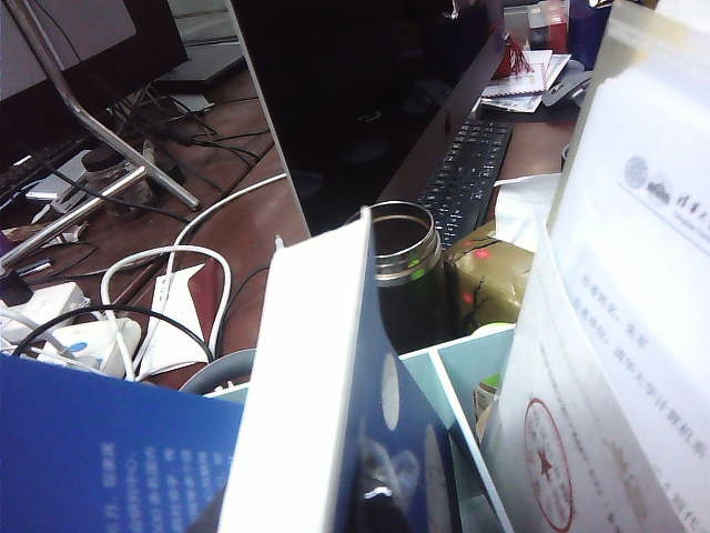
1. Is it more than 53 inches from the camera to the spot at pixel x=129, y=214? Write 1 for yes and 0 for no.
0
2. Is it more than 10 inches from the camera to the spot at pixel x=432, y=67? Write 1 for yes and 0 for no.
1
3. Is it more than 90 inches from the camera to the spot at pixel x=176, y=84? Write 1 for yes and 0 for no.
0
